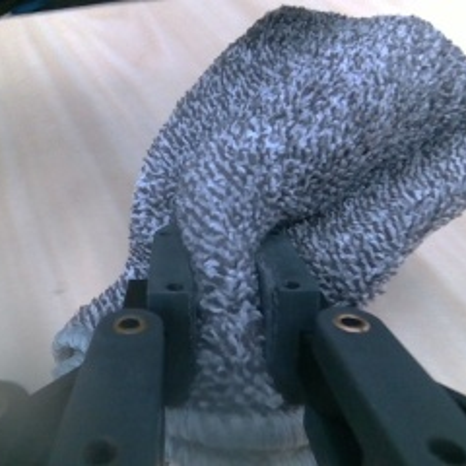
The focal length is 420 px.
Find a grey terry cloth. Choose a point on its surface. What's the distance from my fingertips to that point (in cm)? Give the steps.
Where the fingertips would meet: at (213, 257), depth ≈ 11.2 cm
Grey terry cloth: at (332, 140), depth ≈ 8.7 cm
Forward = object depth − fingertip depth = 8.7 − 11.2 = -2.5 cm
Right of the fingertips ≈ 2.3 cm
Down from the fingertips ≈ -2.6 cm
Distance = √(forward² + right² + down²) = √((-2.5)² + 2.3² + (-2.6)²) = 4.3 cm
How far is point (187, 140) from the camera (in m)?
0.11
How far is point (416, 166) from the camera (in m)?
0.10
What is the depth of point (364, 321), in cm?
7.1
